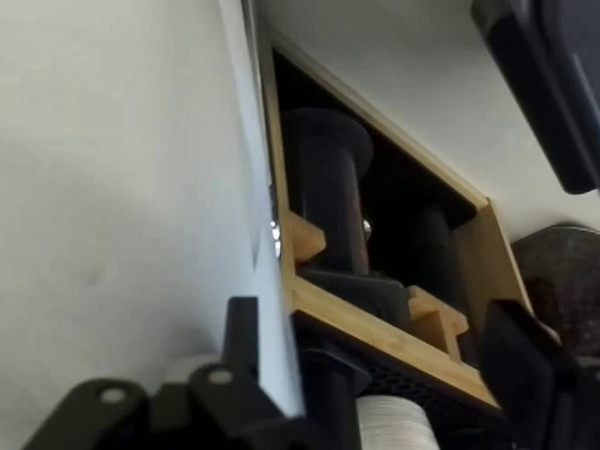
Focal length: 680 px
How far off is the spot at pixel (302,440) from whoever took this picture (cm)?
9.6cm from the camera.
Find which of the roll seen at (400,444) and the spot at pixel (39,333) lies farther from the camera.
I'd go with the roll seen at (400,444).
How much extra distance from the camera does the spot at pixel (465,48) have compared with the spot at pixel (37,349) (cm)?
The spot at pixel (465,48) sits 28.5cm further back.
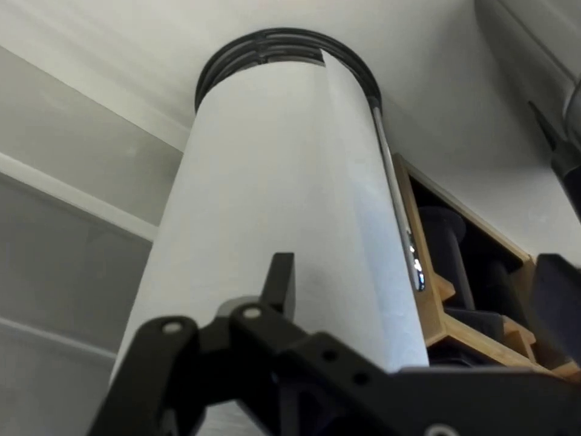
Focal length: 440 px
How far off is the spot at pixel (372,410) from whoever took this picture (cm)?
7.3cm from the camera.
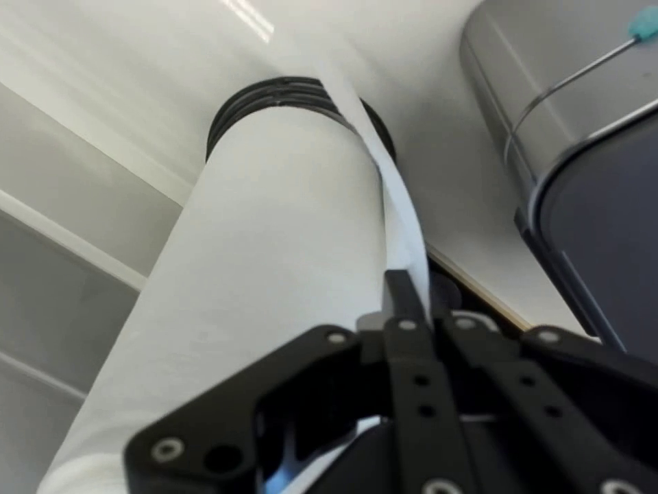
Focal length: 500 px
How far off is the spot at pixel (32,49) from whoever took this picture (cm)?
39.5cm from the camera.
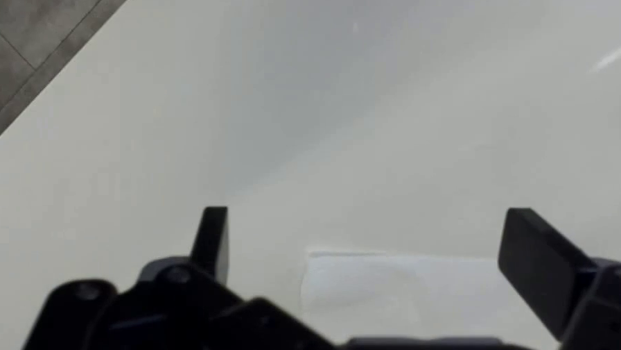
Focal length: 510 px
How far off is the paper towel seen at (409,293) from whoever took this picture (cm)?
42.5cm from the camera.
